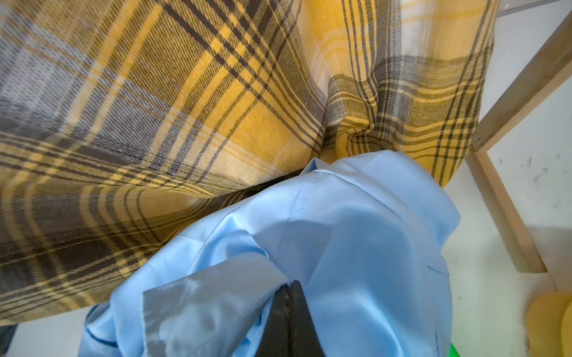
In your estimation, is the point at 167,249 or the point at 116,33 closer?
the point at 116,33

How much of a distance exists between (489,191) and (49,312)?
1.343 feet

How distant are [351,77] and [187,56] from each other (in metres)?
0.160

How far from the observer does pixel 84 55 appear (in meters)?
0.081

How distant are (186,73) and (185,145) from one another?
4.0 cm

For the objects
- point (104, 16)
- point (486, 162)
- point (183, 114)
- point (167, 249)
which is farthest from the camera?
point (486, 162)

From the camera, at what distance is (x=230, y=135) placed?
0.475 ft

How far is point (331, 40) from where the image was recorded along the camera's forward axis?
19.1 centimetres

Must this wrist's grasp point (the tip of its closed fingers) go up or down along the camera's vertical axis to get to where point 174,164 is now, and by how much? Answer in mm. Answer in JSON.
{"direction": "up", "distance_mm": 58}

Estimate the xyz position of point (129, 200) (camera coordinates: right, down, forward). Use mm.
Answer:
(-141, 20, 178)

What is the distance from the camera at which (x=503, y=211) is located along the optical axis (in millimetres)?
219

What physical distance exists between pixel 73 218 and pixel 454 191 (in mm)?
383

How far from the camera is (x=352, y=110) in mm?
252

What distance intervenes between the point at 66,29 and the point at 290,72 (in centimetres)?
12.1

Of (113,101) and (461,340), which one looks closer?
(113,101)

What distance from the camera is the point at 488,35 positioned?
14.4 cm

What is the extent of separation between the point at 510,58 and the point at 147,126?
0.465m

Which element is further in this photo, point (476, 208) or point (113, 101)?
point (476, 208)

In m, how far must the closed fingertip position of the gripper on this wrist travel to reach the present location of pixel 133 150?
0.107

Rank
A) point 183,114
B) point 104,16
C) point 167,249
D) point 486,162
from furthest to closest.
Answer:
point 486,162 → point 167,249 → point 183,114 → point 104,16

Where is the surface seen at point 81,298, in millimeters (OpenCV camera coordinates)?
(-142, 78, 138)

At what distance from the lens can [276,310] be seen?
77mm

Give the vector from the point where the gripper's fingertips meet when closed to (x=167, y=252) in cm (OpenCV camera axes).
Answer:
(-8.9, 0.2, 5.2)

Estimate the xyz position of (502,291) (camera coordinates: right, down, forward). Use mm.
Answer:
(226, 114, 211)

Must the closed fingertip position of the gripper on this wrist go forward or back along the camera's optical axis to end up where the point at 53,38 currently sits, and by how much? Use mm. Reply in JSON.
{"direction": "back", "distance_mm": 21}

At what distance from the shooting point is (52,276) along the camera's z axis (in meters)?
0.117

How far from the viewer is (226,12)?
0.341 ft
